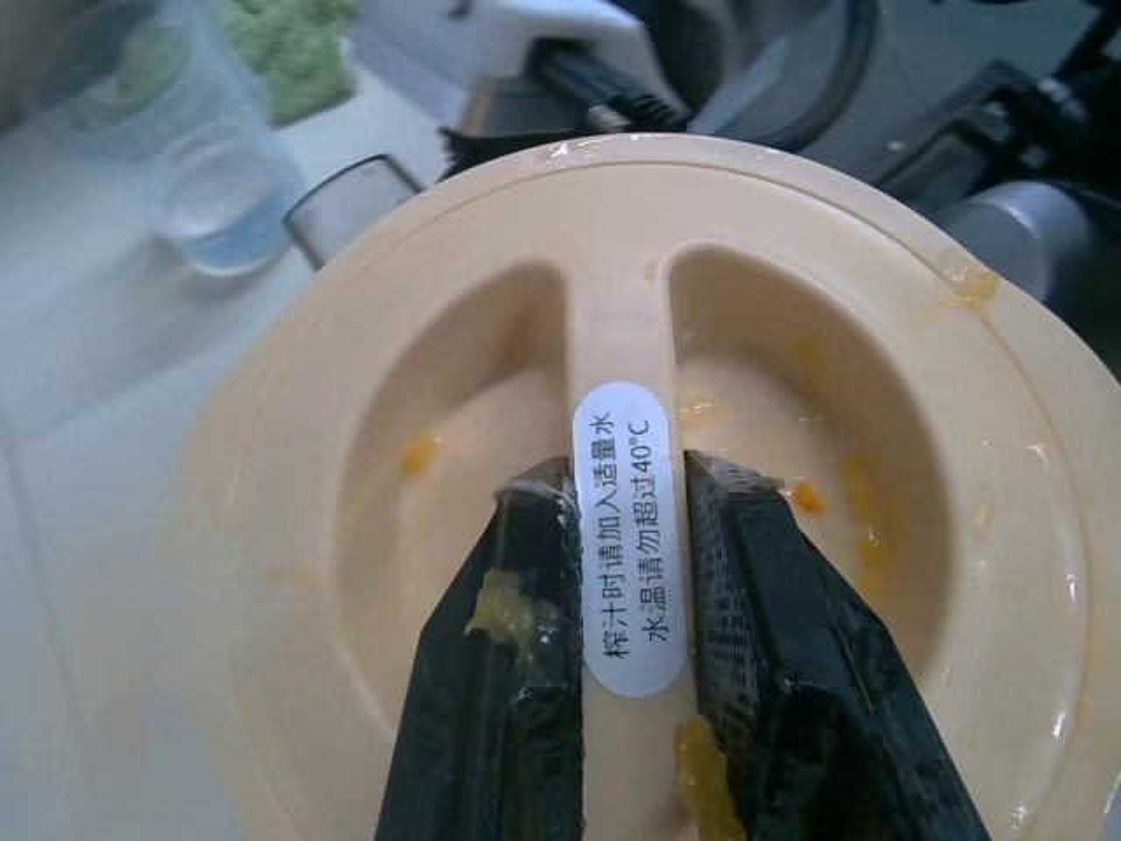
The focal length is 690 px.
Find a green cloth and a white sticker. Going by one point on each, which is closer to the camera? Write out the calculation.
Green cloth: at (286, 39), depth ≈ 41.7 cm
White sticker: at (633, 600), depth ≈ 8.6 cm
Depths: 8.6 < 41.7
Closer to the camera: white sticker
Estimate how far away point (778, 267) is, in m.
0.112
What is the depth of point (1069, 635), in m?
0.086
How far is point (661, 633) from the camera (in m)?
0.085
